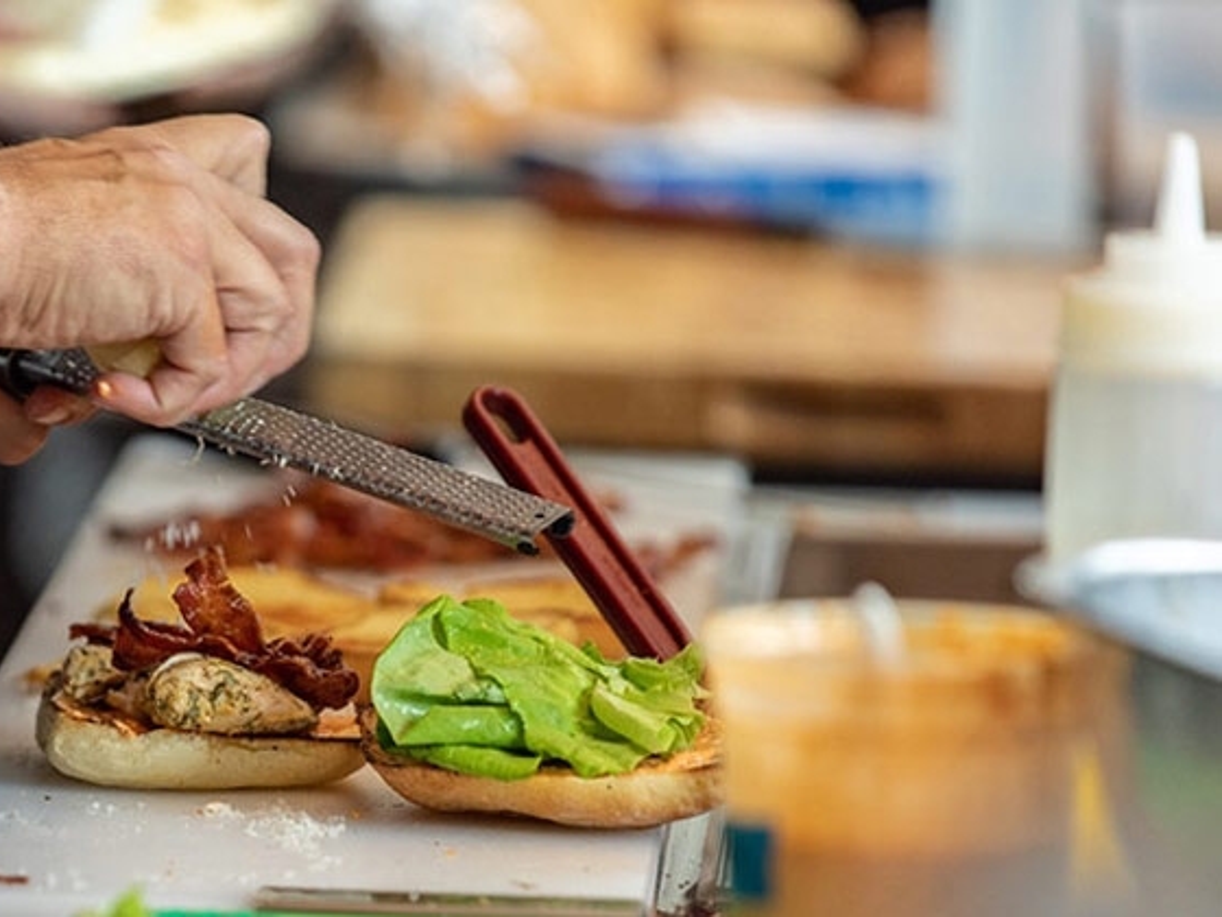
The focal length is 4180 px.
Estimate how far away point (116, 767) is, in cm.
144.9
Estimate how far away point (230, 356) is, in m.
1.496
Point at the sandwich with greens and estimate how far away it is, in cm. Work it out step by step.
Position in the image: (535, 723)
Edges: (369, 688), (719, 763)
Span in pixels = sqrt((719 - 369)**2 + (763 - 688)**2) = 358 px
Real span ~ 12.0 cm
Depth = focal length * real span / span in pixels = 4180 * 12.0 / 358 = 140.1 cm
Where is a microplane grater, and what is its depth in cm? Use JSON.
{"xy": [326, 455], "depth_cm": 150.4}
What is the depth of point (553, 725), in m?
1.402
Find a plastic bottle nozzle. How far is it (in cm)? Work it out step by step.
Position in the image: (1181, 195)
Edges: (1179, 132), (1181, 245)
Span in pixels = sqrt((1181 - 1179)**2 + (245 - 132)**2) = 113 px
Real span ~ 4.6 cm
Depth = focal length * real span / span in pixels = 4180 * 4.6 / 113 = 170.2 cm
